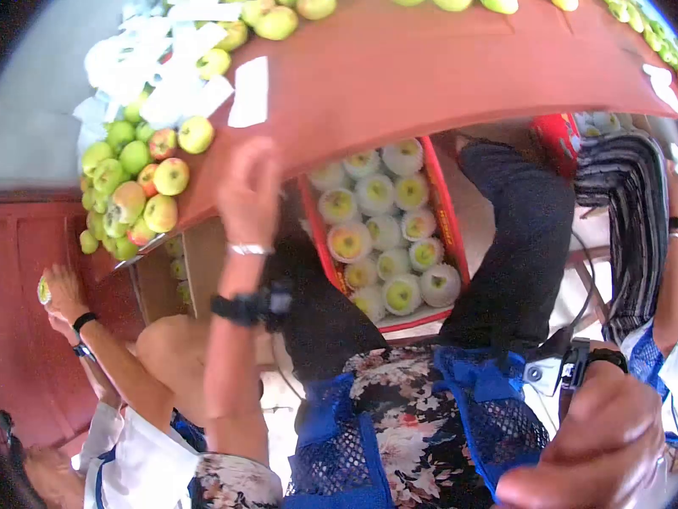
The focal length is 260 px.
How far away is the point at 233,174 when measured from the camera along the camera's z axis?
242 millimetres

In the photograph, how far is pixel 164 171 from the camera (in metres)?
0.33

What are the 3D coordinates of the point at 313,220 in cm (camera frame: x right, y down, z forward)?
(-5.0, -6.7, 51.3)

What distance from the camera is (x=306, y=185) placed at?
512 millimetres

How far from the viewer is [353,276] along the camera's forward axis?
568mm

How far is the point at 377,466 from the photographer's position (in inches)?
6.60

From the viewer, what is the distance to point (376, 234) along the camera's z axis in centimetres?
54.7

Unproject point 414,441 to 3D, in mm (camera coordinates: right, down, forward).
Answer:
(66, 166, 180)

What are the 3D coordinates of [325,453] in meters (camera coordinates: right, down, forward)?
(-0.016, 0.197, 0.203)

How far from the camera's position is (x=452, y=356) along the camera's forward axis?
0.993 feet

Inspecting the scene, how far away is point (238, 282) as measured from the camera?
0.25 m

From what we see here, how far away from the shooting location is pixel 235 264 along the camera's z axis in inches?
9.83
